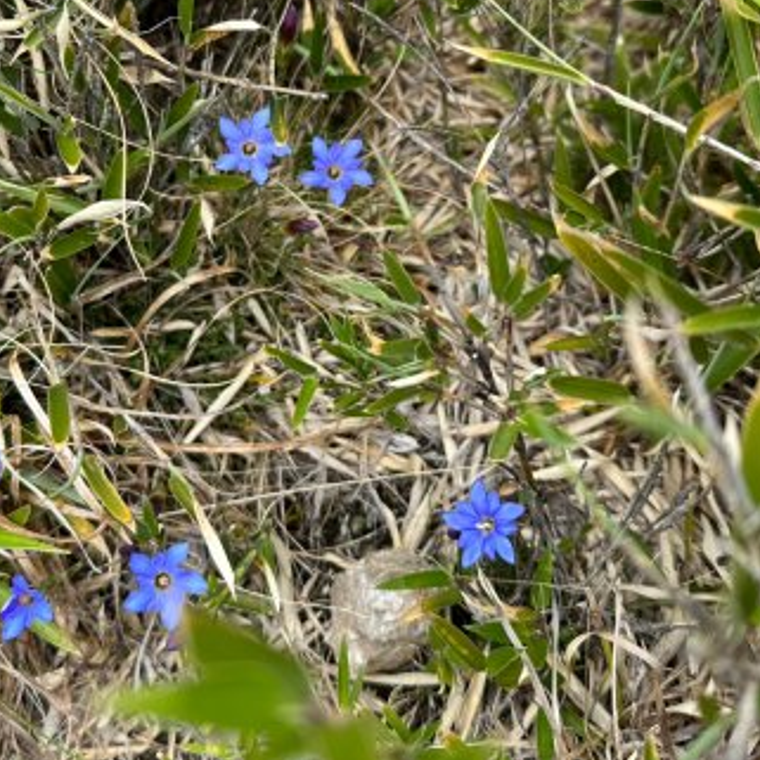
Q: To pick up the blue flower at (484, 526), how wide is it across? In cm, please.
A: 2.0
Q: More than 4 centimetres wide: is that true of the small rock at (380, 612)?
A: No.
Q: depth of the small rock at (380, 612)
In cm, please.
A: 53.3
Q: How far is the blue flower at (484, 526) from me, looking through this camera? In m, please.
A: 0.518
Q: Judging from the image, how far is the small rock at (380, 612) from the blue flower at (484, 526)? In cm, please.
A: 4.0
